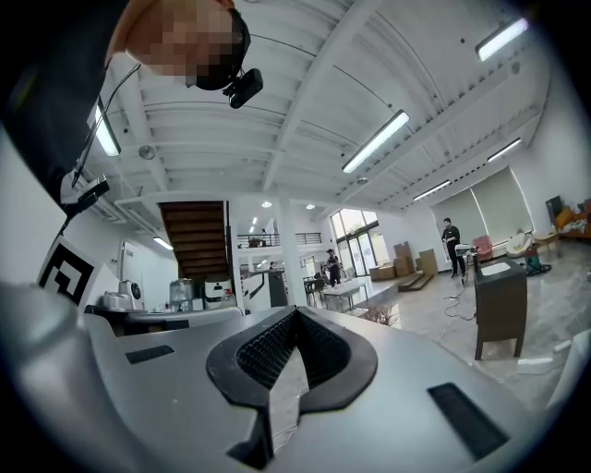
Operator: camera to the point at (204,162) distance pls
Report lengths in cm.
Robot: approx. 162.2 centimetres
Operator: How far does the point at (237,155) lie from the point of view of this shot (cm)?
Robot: approx. 167.1 centimetres
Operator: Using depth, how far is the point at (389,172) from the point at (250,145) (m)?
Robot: approx. 2.771 metres
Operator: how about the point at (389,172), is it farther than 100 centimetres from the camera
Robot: yep
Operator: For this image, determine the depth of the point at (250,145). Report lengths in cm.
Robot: approx. 137.6 centimetres
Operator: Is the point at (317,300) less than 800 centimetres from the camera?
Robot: yep
